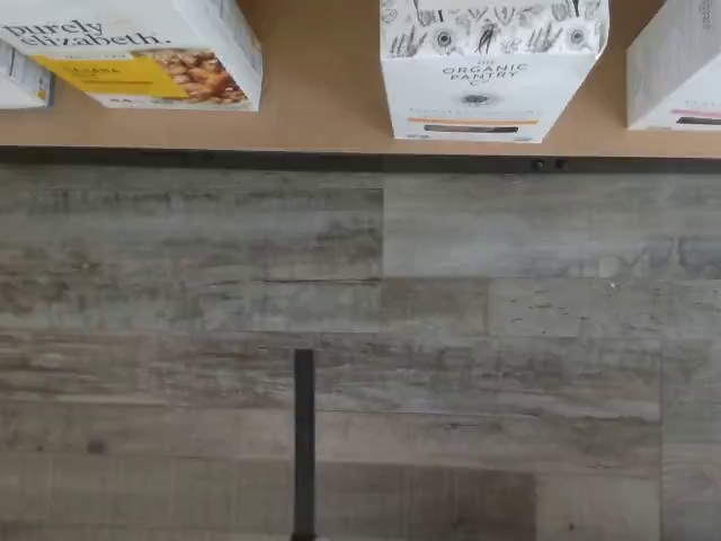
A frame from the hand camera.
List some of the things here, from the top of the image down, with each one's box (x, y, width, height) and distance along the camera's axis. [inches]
white Organic Pantry box: [0, 0, 262, 110]; 17.5 in
white Organic Pantry box: [381, 0, 228, 143]; 15.5 in
white cardboard box: [627, 0, 94, 131]; 17.2 in
white cardboard box: [0, 42, 52, 67]; 21.0 in

